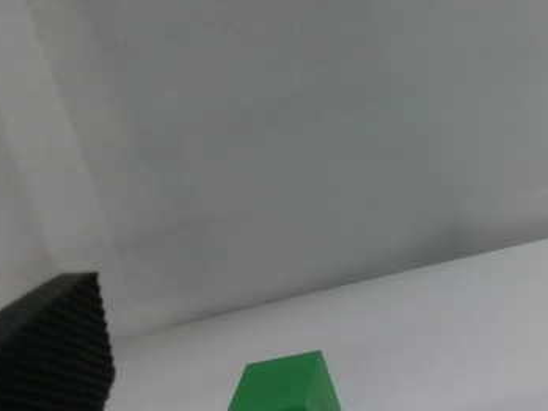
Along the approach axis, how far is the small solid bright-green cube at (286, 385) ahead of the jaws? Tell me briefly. 23.6 cm in the pointing direction.
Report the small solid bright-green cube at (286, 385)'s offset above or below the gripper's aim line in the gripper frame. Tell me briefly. A correction of 20.9 cm down.
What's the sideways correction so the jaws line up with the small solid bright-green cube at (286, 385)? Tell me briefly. Something like 5.9 cm left.
